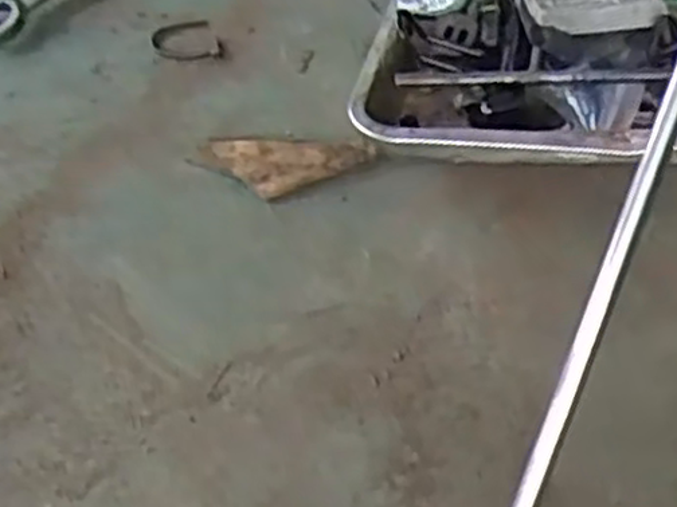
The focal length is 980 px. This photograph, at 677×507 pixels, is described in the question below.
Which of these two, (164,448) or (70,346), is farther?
(70,346)

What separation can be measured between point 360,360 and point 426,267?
8.5 centimetres

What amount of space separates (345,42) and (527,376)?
1.255 ft

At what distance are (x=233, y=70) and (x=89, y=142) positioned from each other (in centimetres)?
13.0

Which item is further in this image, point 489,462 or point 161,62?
point 161,62

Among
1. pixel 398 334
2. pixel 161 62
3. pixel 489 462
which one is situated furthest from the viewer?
pixel 161 62

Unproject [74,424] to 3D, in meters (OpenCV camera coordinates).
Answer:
(-0.158, 0.103, 0.600)

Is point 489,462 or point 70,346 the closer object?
point 489,462

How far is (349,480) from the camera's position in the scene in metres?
0.557

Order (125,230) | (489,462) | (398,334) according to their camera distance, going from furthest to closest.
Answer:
(125,230) > (398,334) > (489,462)

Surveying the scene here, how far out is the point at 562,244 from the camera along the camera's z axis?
0.646 meters

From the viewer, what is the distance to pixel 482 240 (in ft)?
2.172

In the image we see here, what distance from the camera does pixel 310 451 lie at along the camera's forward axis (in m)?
0.571

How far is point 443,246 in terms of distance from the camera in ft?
2.184

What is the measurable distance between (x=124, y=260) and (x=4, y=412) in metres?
0.131

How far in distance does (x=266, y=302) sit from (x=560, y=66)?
0.265 metres

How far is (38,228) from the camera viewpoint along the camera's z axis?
2.364 ft

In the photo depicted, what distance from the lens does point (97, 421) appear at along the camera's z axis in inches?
23.61

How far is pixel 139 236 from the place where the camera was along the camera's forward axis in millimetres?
709

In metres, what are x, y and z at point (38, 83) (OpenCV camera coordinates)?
(-0.246, -0.139, 0.831)

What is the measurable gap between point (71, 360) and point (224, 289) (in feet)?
0.351

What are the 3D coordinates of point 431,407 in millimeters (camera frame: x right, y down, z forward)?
(56, 92, 586)

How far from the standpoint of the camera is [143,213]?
2.378 ft
